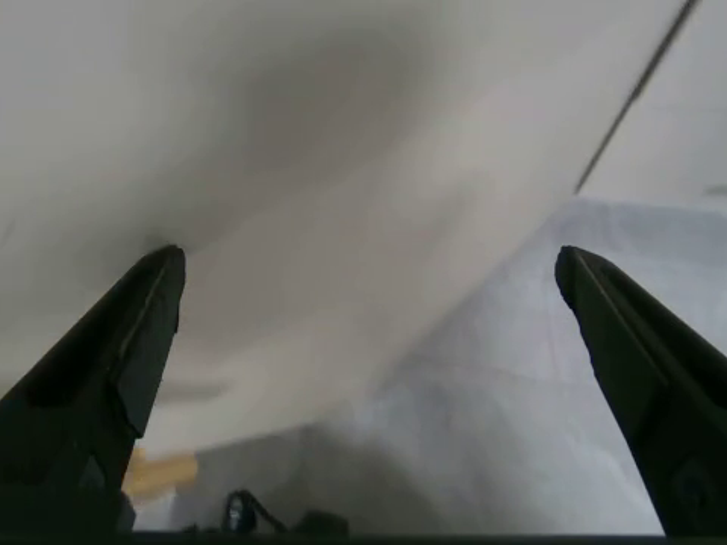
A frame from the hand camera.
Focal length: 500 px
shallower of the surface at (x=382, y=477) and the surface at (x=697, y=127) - The surface at (x=697, y=127)
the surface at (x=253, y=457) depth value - 0.735 m
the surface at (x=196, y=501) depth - 0.734 m
